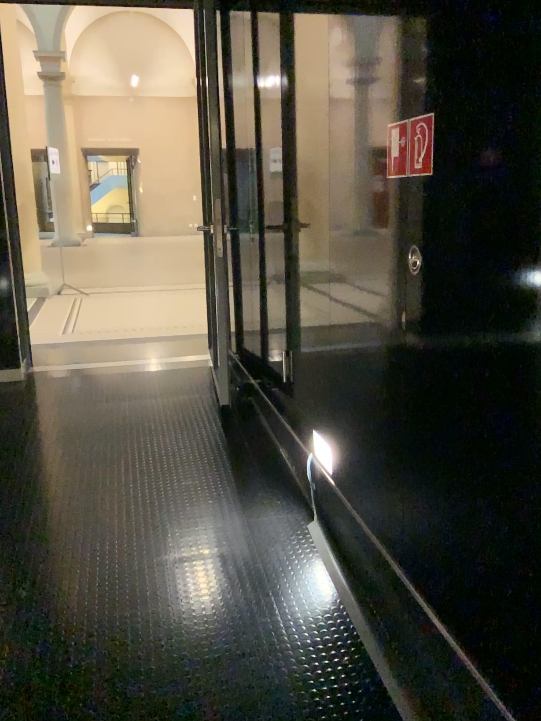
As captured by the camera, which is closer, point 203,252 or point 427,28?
point 427,28

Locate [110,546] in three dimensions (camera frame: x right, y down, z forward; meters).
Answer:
(-0.63, 0.74, 2.83)

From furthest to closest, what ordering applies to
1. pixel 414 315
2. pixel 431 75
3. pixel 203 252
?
pixel 203 252 > pixel 414 315 > pixel 431 75

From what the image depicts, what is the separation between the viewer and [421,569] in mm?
2085

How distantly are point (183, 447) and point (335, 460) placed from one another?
118cm

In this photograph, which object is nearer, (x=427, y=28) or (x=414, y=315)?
(x=427, y=28)

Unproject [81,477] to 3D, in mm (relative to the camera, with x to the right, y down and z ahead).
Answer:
(-912, 563, 3428)

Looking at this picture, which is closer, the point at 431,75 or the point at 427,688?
the point at 431,75

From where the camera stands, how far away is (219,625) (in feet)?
7.75

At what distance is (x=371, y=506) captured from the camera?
2465 mm

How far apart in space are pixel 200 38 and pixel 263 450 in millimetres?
2315

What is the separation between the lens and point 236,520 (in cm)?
303

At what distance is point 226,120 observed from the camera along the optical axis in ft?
14.5

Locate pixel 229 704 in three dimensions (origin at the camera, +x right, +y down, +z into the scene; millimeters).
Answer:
(-115, 980, 2033)

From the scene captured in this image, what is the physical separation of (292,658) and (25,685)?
80cm

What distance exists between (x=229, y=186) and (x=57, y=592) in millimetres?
2798

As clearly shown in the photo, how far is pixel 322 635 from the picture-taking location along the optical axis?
230 cm

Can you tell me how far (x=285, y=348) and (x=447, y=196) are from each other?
258 cm

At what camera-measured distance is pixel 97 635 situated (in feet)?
7.63

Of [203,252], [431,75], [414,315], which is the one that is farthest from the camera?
[203,252]

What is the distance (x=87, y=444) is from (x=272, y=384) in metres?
1.12

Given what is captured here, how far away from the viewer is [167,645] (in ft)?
7.47

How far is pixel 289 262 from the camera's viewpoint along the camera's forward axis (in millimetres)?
4057
